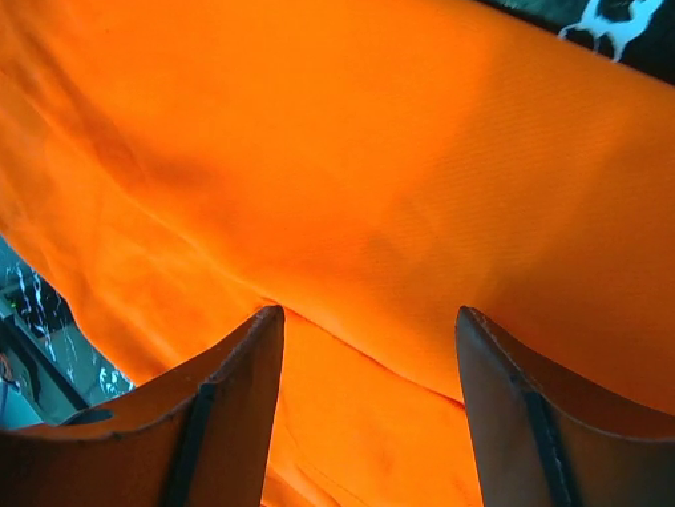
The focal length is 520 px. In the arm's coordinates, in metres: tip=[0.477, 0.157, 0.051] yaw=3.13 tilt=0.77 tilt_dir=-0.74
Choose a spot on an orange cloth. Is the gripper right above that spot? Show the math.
Orange cloth: at (223, 120)
Going straight down, the gripper lands at: (433, 272)
Offset right in the picture ~ -0.102 m
Offset up in the picture ~ 0.043 m
Picture right, in the arm's axes = (cos(yaw), sin(yaw)) = (cos(3.13), sin(3.13)) = (-1.000, 0.012)
Picture up, in the arm's axes = (-sin(yaw), cos(yaw)) = (-0.012, -1.000)
Move = offset right * picture right + offset up * picture up = -0.102 * (-1.000, 0.012) + 0.043 * (-0.012, -1.000) = (0.101, -0.044) m
Goal = tip + move = (0.477, 0.157) + (0.101, -0.044) = (0.578, 0.113) m
Length of the move = sqrt(0.101**2 + (-0.044)**2) = 0.110 m
Lined up (within 0.02 m)? 0.110 >= 0.02, so no
